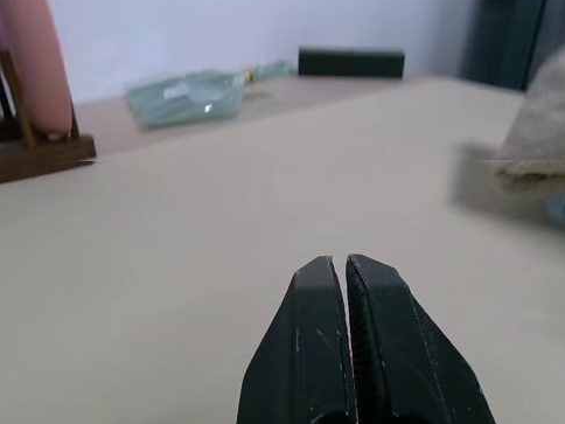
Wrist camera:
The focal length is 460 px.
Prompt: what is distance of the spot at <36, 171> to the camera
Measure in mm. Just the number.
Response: 390

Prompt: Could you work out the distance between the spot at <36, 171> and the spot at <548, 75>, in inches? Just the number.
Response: 16.8

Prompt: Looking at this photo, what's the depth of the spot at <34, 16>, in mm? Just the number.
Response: 357

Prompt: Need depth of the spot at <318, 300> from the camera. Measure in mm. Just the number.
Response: 75

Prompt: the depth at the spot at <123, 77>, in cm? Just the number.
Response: 59.3

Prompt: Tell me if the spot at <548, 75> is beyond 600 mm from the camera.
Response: Nope.

